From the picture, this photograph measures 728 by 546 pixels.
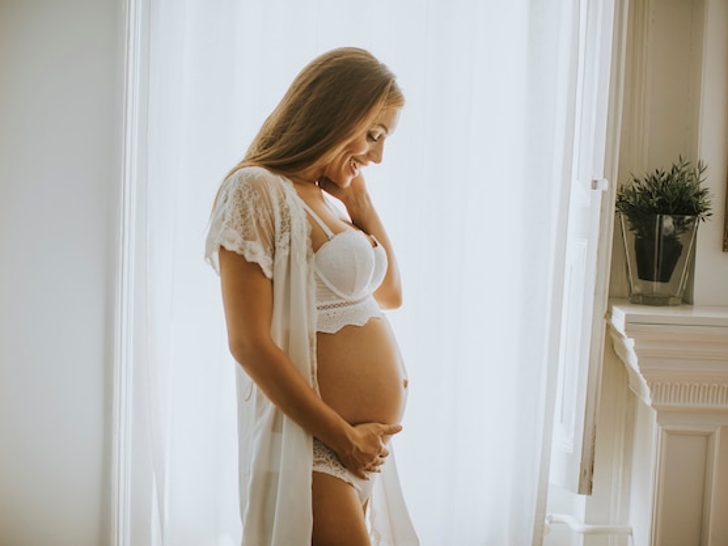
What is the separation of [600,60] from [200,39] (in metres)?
1.09

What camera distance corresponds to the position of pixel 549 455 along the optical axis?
2390 mm

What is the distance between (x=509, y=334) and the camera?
2.45 meters

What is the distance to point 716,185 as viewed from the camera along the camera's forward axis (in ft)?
8.11

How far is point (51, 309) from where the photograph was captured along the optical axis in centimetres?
242

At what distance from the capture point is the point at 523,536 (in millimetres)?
2432

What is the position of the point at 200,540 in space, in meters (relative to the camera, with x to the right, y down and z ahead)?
(-0.47, 0.77, 2.42)

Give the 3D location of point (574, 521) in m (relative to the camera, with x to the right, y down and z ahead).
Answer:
(0.65, 0.77, 2.58)

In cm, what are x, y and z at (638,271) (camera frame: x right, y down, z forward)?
(80, 0, 244)

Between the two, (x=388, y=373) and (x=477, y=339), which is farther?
(x=477, y=339)

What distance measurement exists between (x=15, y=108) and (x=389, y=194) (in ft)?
3.59

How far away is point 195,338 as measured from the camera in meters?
2.33

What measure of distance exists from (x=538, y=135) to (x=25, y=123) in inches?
57.4

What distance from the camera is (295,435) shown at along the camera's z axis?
1587 millimetres

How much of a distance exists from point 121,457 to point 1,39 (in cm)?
122

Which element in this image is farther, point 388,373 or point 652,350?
point 652,350

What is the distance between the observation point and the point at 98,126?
239 centimetres

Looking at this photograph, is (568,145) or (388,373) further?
(568,145)

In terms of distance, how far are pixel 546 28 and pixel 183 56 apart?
3.31ft

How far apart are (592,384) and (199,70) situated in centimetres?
138

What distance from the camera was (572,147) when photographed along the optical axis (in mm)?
2324
